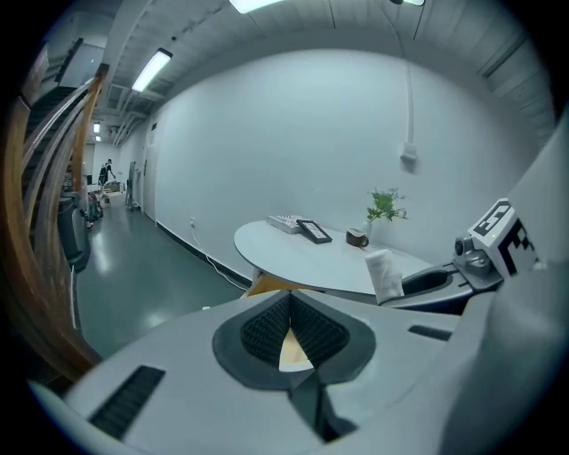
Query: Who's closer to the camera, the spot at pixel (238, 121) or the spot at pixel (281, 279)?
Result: Out of the spot at pixel (238, 121) and the spot at pixel (281, 279), closest to the camera is the spot at pixel (281, 279).
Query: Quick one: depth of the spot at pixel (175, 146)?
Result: From the viewpoint of this photo, the spot at pixel (175, 146) is 49.5in away.
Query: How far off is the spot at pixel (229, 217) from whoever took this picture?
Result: The depth at the spot at pixel (229, 217) is 43.2in.
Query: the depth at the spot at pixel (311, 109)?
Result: The spot at pixel (311, 109) lies at roughly 28.2in from the camera.
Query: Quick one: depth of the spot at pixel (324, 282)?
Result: The estimated depth of the spot at pixel (324, 282) from the camera is 12.1in.
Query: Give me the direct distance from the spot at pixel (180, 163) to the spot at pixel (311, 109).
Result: The estimated distance from the spot at pixel (311, 109) to the spot at pixel (180, 163) is 59.4in.
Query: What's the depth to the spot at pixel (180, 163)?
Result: The distance from the camera to the spot at pixel (180, 163) is 49.2in.
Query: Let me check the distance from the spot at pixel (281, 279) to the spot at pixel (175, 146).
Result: The spot at pixel (175, 146) lies at a distance from the spot at pixel (281, 279) of about 80.6in.
